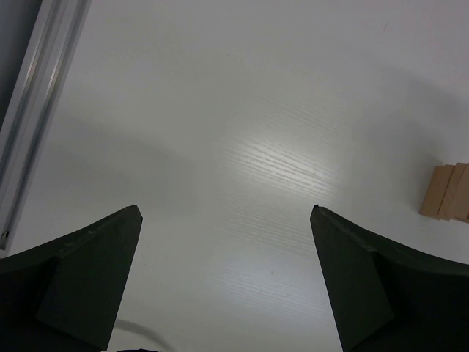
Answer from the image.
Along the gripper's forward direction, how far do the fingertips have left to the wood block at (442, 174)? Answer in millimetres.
about 173 mm
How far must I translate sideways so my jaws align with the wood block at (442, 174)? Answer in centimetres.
29.3 cm right
